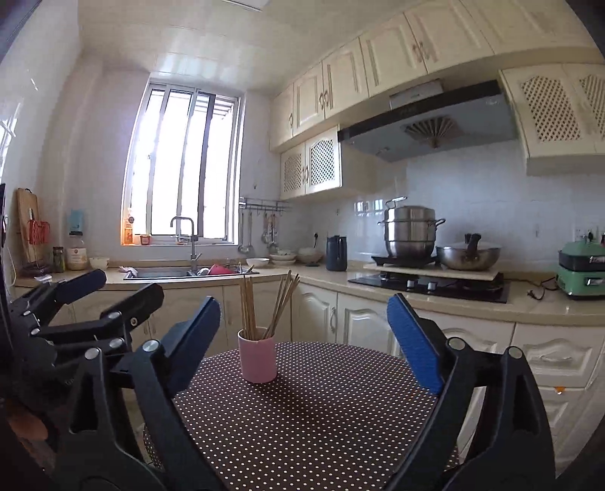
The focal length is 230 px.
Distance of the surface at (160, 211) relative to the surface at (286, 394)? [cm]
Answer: 163.0
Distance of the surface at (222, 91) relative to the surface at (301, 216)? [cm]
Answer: 141.0
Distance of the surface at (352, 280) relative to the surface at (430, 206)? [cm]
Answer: 66.6
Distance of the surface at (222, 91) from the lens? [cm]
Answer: 176.1
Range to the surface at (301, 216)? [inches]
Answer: 84.7
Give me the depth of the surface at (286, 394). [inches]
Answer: 15.3
